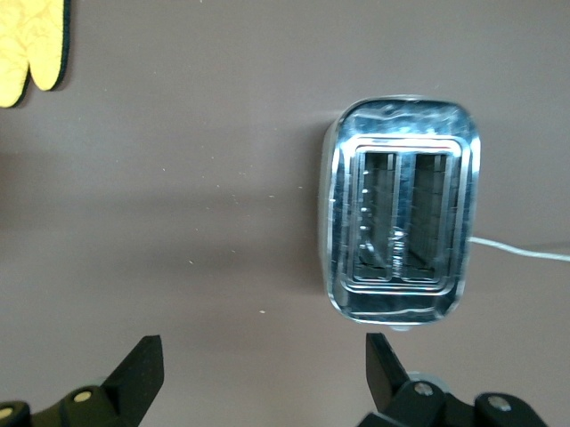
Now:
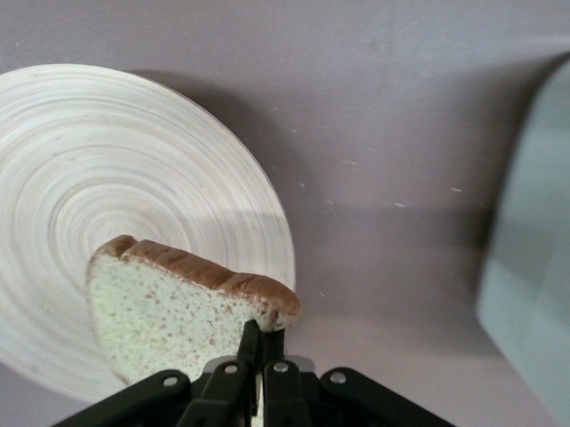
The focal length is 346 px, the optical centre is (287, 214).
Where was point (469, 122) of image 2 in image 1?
[302, 150]
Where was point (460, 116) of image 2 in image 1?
[296, 147]
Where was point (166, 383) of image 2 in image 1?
on the gripper
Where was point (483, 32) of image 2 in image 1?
[300, 108]
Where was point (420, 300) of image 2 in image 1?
[293, 253]
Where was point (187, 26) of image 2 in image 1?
[161, 108]
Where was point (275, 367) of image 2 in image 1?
on the gripper
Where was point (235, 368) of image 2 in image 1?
on the gripper
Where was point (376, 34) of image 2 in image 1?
[250, 110]
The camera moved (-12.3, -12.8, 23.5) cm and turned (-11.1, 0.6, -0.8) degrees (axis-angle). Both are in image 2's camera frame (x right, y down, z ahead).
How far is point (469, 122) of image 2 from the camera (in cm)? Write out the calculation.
Match in image 1: (302, 150)
Lens distortion: small
Corrected for the turn = (302, 150) rotated by (11.1, -0.6, 0.8) degrees = (301, 77)
Parallax in x = 301 - 469 = -168 px
Pixels from centre = 301 - 287 = 14 px
Depth = (focal length × move right - pixels from centre × move ahead) / parallax = (346 × (-12.3) - 14 × 23.5) / (-168) = (-4255.8 - 329) / (-168) = -4584.8 / (-168) = 27.3 cm
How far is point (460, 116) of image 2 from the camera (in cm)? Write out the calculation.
Match in image 1: (296, 147)
Lens distortion: small
Corrected for the turn = (296, 147) rotated by (11.1, -0.6, 0.8) degrees = (294, 74)
Parallax in x = 294 - 460 = -166 px
Pixels from centre = 294 - 287 = 7 px
Depth = (focal length × move right - pixels from centre × move ahead) / parallax = (346 × (-12.3) - 7 × 23.5) / (-166) = (-4255.8 - 164.5) / (-166) = -4420.3 / (-166) = 26.6 cm
